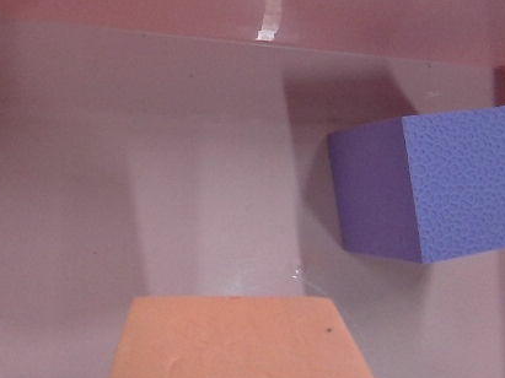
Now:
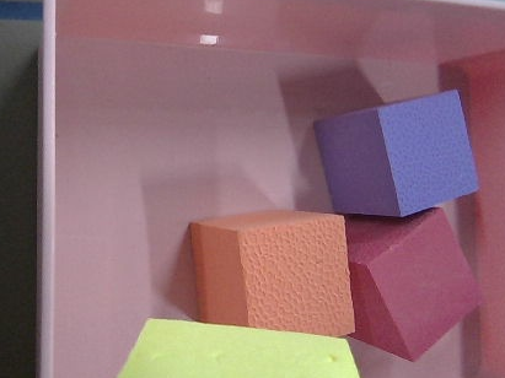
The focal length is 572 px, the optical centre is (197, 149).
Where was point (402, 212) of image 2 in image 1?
[425, 258]
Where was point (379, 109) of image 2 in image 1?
[404, 119]
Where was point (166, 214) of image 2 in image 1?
[129, 240]
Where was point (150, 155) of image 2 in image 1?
[112, 167]
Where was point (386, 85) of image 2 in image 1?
[423, 92]
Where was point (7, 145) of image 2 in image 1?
out of view
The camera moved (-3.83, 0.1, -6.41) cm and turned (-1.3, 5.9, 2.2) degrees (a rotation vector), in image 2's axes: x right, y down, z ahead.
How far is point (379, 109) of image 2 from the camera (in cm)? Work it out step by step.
Match in image 1: (404, 119)
Lens distortion: small
Without the rotation = (404, 119) rotated by (1.3, -5.9, -2.2) degrees = (338, 100)
Disparity in x = 338 - 379 = -41 px
Pixels from centre = 338 - 197 = 141 px
Depth = (focal length * move right - pixels from centre * move ahead) / disparity = (572 * (-3.83) - 141 * (-6.41)) / (-41) = (-2190.76 - (-903.81)) / (-41) = -1286.95 / (-41) = 31.4 cm
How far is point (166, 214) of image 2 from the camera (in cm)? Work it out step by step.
Match in image 1: (129, 240)
Lens distortion: small
Without the rotation = (129, 240) rotated by (1.3, -5.9, -2.2) degrees = (72, 232)
Disparity in x = 72 - 166 = -94 px
Pixels from centre = 72 - 197 = -125 px
Depth = (focal length * move right - pixels from centre * move ahead) / disparity = (572 * (-3.83) - (-125) * (-6.41)) / (-94) = (-2190.76 - 801.25) / (-94) = -2992.01 / (-94) = 31.8 cm
